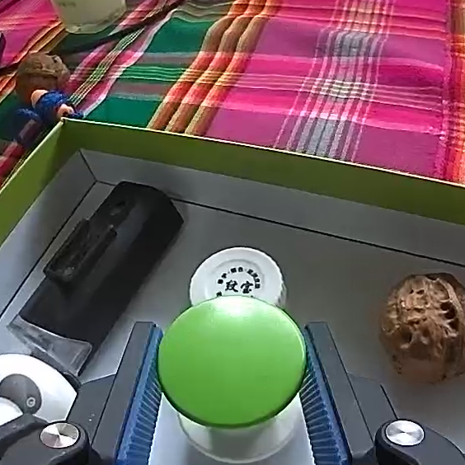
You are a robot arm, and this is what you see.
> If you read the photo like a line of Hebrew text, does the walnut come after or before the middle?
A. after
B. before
B. before
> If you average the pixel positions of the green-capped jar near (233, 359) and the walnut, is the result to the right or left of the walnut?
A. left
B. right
A. left
